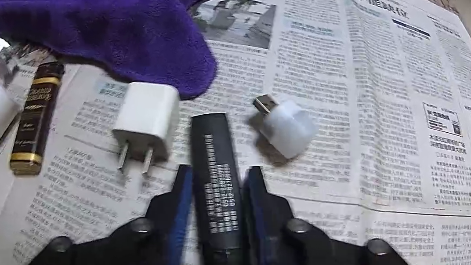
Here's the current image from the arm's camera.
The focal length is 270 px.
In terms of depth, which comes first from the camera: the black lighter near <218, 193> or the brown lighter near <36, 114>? the black lighter
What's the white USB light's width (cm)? 2.3 cm
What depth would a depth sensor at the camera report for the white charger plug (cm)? 12.1 cm
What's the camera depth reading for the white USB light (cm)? 12.5 cm
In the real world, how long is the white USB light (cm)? 3.7 cm
